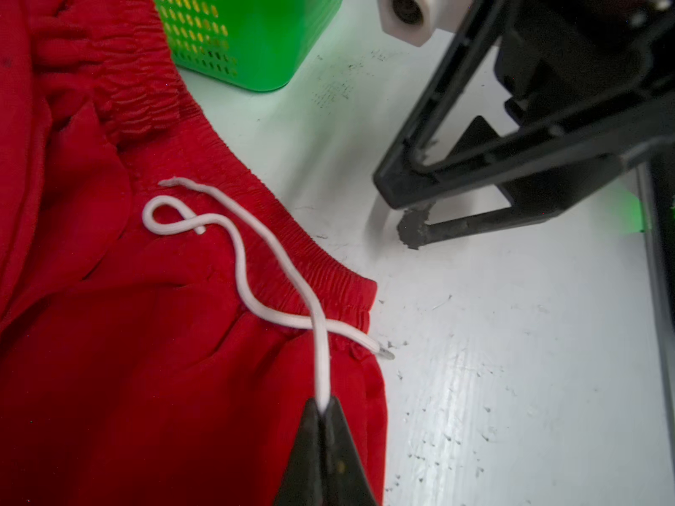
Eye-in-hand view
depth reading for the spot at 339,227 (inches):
8
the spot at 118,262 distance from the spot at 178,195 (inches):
2
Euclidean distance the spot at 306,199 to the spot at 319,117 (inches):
3
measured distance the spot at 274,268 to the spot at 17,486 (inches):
5
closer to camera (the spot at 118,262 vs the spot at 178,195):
spot at 118,262
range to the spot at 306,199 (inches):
8
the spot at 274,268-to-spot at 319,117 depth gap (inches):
4
